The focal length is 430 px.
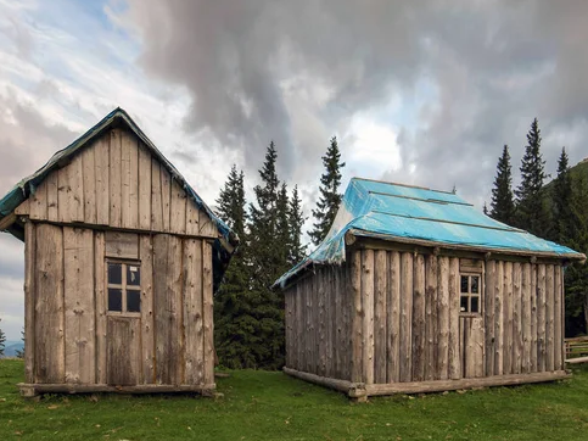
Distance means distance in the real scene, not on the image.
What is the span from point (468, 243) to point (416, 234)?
1712 millimetres

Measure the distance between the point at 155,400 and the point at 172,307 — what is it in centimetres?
200

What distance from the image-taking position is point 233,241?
445 inches

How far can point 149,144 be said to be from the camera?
10.2m

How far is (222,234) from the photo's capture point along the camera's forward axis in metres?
10.9

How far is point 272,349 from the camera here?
34863mm

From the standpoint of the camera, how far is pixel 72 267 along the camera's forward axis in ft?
31.4

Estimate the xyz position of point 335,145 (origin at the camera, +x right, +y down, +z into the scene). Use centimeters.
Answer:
(450, -808, 4673)

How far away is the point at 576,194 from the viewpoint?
131 feet

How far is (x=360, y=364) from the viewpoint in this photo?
10.8 metres

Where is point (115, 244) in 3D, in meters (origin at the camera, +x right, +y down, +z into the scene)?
(-3.98, 0.53, 9.98)

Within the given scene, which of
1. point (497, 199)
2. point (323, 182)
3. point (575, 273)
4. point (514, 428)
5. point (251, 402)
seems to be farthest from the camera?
point (497, 199)

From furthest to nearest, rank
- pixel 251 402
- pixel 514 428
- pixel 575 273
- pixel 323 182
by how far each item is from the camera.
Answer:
pixel 323 182 → pixel 575 273 → pixel 251 402 → pixel 514 428

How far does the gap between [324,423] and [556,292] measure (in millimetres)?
9509

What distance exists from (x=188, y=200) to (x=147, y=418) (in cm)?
476

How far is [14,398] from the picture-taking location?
9087 mm

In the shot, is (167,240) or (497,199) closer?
(167,240)

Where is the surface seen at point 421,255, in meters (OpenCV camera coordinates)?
(3.52, 0.96, 11.76)

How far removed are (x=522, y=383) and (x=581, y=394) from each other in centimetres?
150

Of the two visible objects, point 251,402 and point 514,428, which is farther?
point 251,402

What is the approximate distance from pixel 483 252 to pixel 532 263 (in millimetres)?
2127

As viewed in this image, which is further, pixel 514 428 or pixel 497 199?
pixel 497 199

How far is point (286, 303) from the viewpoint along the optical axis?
18.4 meters
